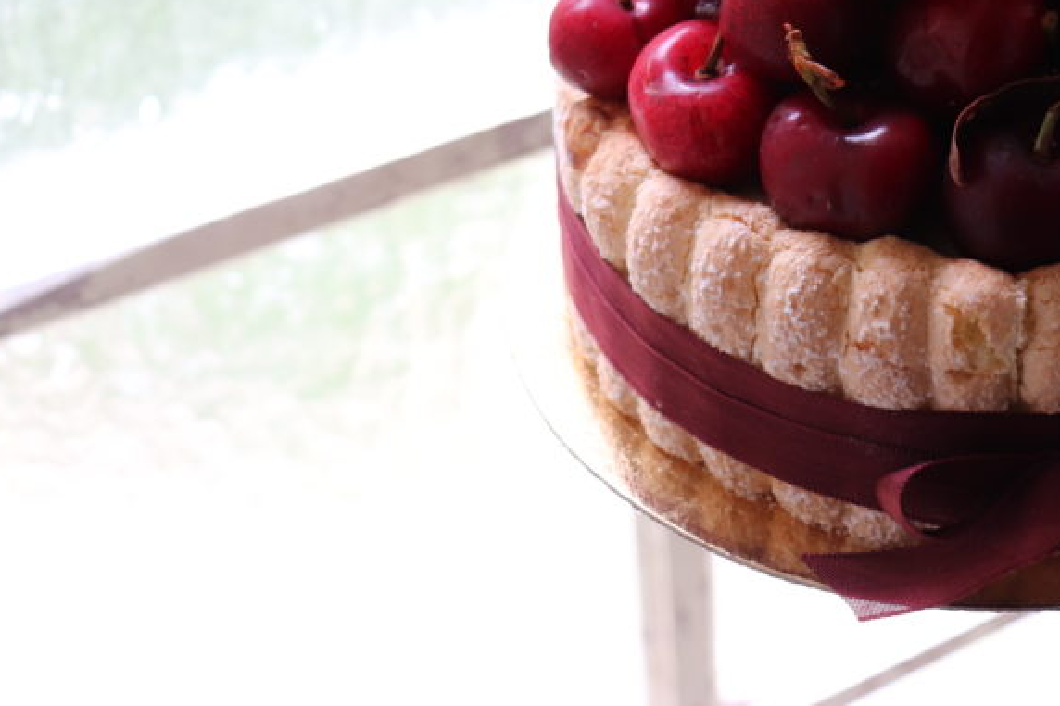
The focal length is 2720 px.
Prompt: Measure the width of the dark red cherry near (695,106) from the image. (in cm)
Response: About 3.3 centimetres

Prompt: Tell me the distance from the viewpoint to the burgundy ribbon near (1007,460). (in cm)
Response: About 52.3 centimetres

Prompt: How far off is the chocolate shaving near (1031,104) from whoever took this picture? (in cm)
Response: About 51.2 centimetres

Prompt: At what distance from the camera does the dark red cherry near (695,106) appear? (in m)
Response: About 0.532 metres

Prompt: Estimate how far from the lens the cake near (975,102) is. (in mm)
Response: About 504 millimetres

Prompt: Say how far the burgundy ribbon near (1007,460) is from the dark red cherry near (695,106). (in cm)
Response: About 9.1 centimetres

